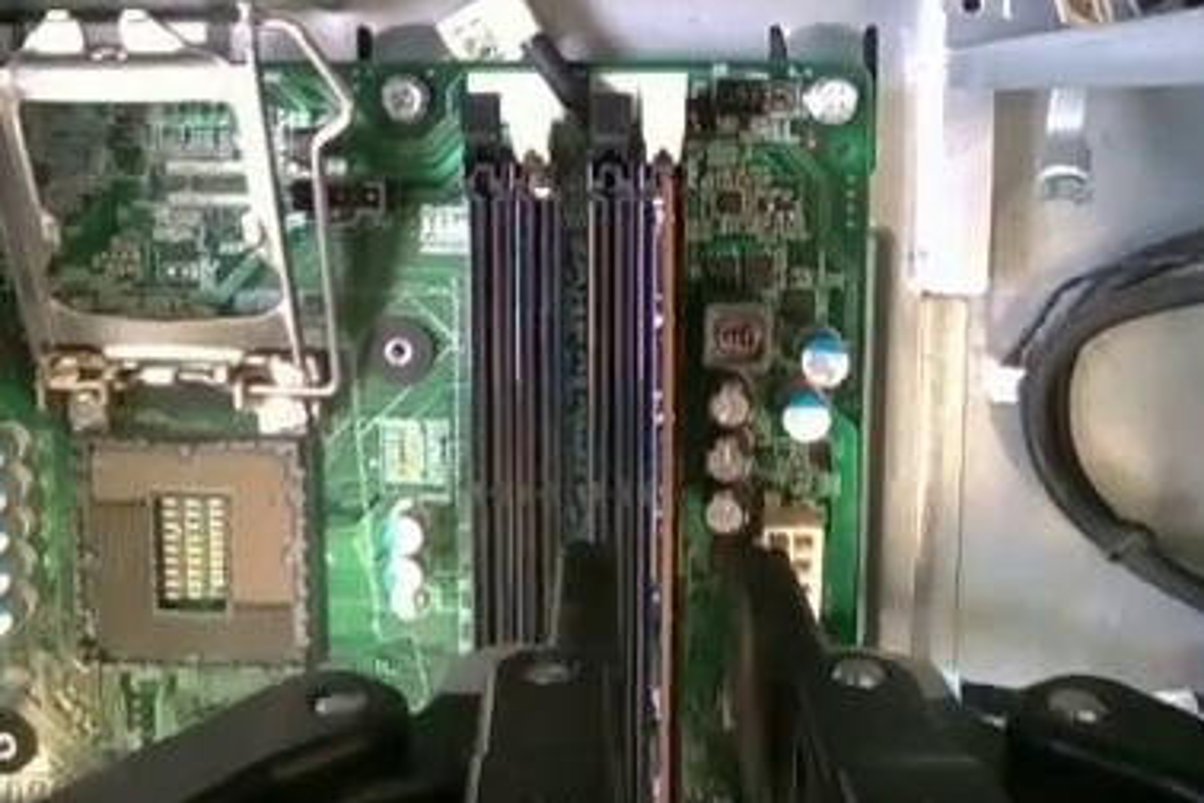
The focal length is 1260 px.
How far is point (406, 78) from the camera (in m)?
0.212
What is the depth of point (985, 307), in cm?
22.7
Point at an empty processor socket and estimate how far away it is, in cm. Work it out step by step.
Pixel: (192, 559)
Edge pixels: (93, 552), (304, 552)
Apparent size = 304 − 93 = 211 px
Physical size ≈ 3.8 cm
Distance = focal length × physical size ÷ apparent size = 1260 × 3.8 ÷ 211 = 22.7 cm
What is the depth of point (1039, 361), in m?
0.222
